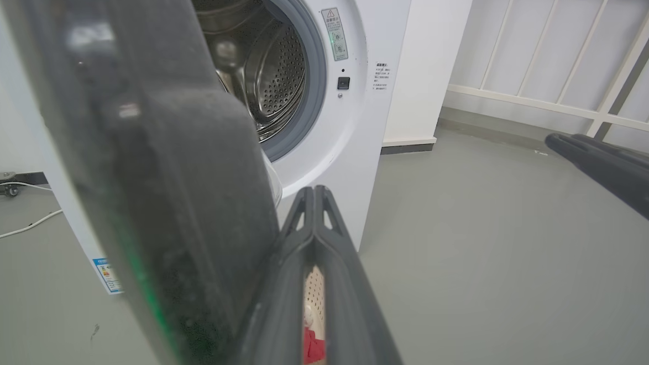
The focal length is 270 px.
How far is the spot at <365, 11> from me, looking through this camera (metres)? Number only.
0.421
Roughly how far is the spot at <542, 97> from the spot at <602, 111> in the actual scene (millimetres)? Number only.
308
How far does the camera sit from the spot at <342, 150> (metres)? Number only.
0.547
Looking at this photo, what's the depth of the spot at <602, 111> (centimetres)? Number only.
148.1
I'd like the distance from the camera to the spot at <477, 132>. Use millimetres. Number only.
1655
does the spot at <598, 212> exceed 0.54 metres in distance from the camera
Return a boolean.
true
